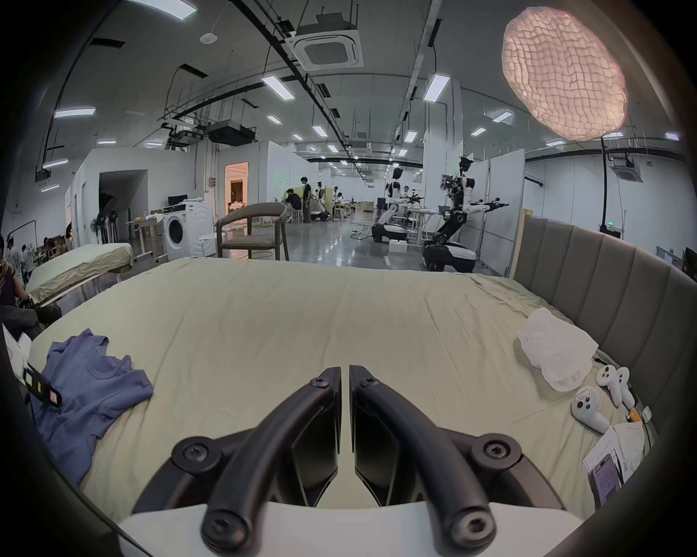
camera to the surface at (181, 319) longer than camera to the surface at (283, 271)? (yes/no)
no
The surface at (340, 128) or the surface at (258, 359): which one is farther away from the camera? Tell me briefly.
Farther: the surface at (340, 128)
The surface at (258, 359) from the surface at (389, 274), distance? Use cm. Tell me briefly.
About 65 centimeters apart.
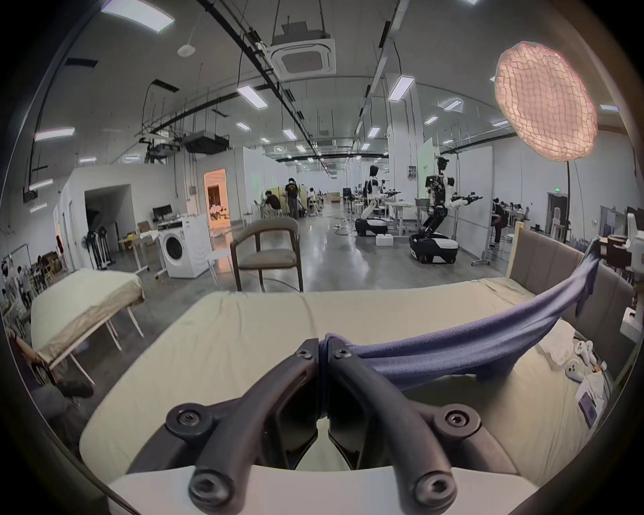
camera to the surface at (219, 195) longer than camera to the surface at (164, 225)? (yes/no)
yes
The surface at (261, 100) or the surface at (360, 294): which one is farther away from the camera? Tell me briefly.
Farther: the surface at (261, 100)
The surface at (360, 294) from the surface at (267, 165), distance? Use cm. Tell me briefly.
About 738 centimeters apart.
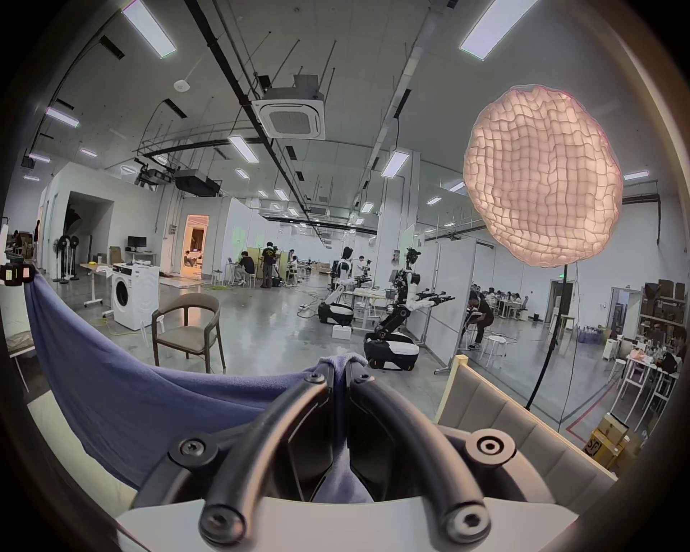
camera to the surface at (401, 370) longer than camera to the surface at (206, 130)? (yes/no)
no
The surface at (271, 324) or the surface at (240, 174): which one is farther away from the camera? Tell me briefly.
Farther: the surface at (240, 174)
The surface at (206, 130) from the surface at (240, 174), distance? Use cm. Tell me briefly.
About 226 centimeters apart.
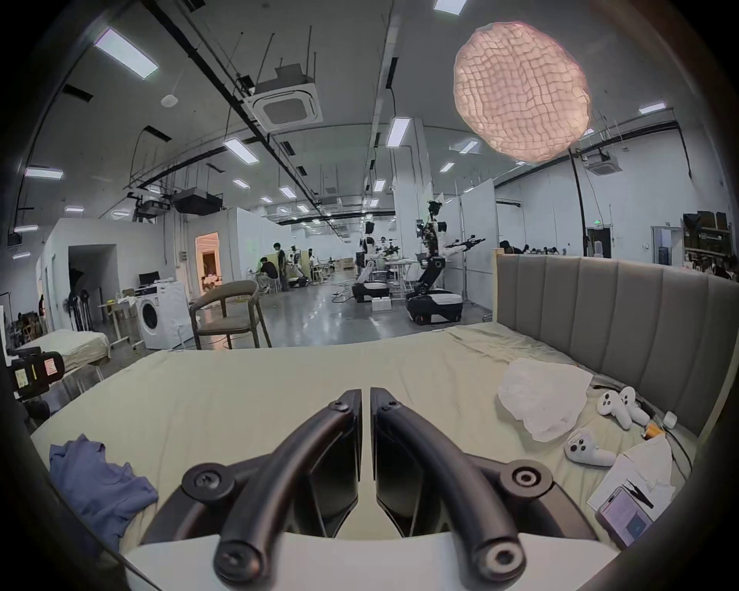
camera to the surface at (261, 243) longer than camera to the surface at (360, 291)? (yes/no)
yes
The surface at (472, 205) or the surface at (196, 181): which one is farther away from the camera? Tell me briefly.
Farther: the surface at (196, 181)
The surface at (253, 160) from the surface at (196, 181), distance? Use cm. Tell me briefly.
About 308 centimeters apart.
